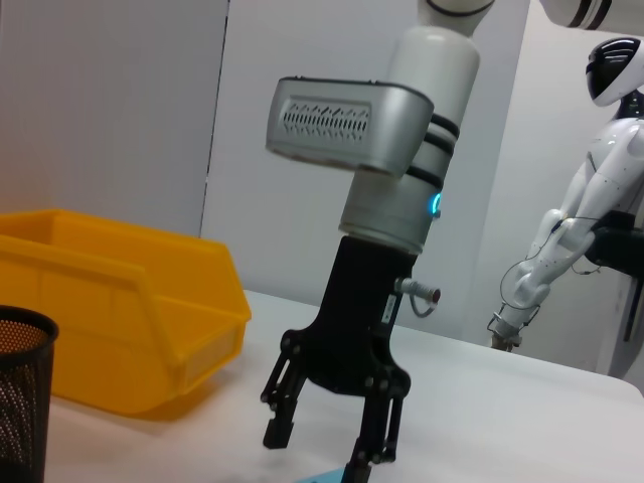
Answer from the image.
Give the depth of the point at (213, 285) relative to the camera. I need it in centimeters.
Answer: 55.6 cm.
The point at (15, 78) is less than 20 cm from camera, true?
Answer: No
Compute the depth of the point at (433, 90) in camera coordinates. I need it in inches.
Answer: Roughly 15.1 in.
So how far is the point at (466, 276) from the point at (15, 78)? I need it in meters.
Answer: My estimate is 0.576 m.
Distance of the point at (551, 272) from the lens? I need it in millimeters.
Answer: I'd say 1823 mm.
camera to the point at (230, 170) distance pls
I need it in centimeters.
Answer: The depth is 89.4 cm.
